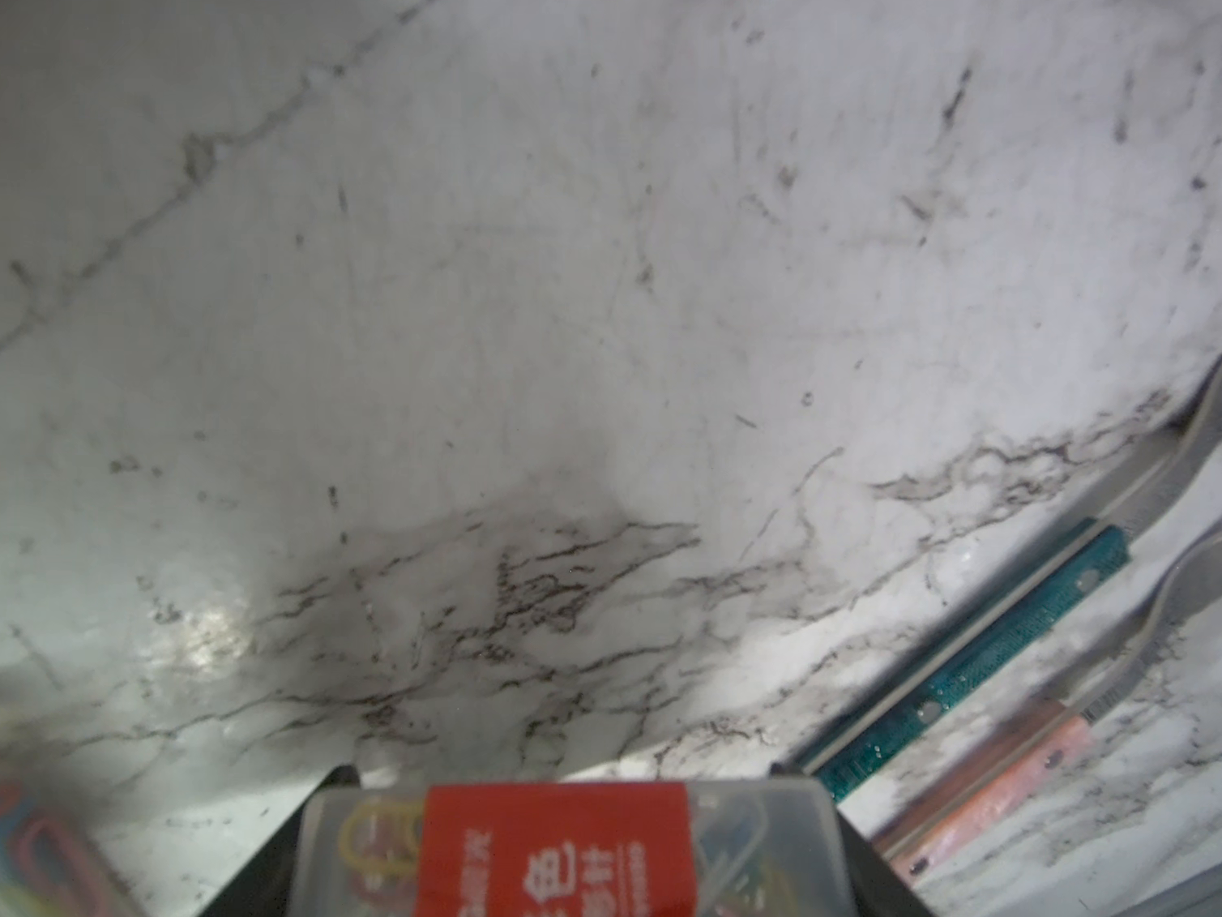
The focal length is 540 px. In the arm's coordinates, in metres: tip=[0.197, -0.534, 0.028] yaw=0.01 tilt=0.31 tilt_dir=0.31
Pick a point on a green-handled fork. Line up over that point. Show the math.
Green-handled fork: at (984, 652)
Going straight down, the gripper lands at: (536, 733)
Error right in the picture ≈ 0.106 m
Error up in the picture ≈ 0.000 m
Picture right, in the arm's axes = (cos(yaw), sin(yaw)) = (cos(0.01), sin(0.01)) = (1.000, 0.010)
Picture up, in the arm's axes = (-sin(yaw), cos(yaw)) = (-0.010, 1.000)
Move = error right · picture right + error up · picture up = 0.106 · (1.000, 0.010) + 0.000 · (-0.010, 1.000) = (0.106, 0.001) m
Goal = tip + move = (0.197, -0.534) + (0.106, 0.001) = (0.303, -0.533) m
Distance to move = √(0.106² + 0.001²) = 0.106 m
Lined up before the move (within 0.02 m)? 0.106 ≥ 0.02, so no
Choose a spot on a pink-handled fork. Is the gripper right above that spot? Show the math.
Pink-handled fork: at (984, 778)
Going straight down, the gripper lands at: (536, 733)
Error right in the picture ≈ 0.127 m
Error up in the picture ≈ -0.045 m
Picture right, in the arm's axes = (cos(yaw), sin(yaw)) = (cos(0.01), sin(0.01)) = (1.000, 0.010)
Picture up, in the arm's axes = (-sin(yaw), cos(yaw)) = (-0.010, 1.000)
Move = error right · picture right + error up · picture up = 0.127 · (1.000, 0.010) + (-0.045) · (-0.010, 1.000) = (0.127, -0.044) m
Goal = tip + move = (0.197, -0.534) + (0.127, -0.044) = (0.324, -0.578) m
Distance to move = √(0.127² + (-0.044)²) = 0.134 m
Lined up (within 0.02 m)? 0.134 ≥ 0.02, so no
